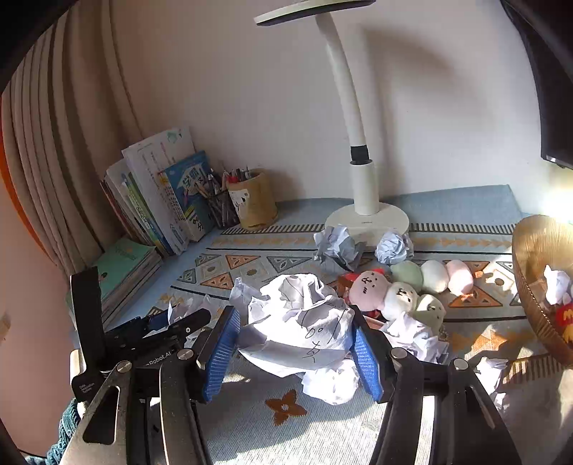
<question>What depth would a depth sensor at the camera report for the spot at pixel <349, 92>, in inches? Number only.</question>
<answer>10.6</answer>
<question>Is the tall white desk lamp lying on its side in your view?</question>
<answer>No, the lamp is standing upright on its round base.</answer>
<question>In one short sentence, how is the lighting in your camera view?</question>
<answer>Bright light comes in from the right, casting shadows and leaving the left side dimmer.</answer>
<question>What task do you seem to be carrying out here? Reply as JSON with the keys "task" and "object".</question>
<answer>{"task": "picking up crumpled paper from a table", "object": "crumpled white paper ball"}</answer>
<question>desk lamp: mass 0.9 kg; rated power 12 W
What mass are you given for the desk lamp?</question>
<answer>0.9 kg</answer>
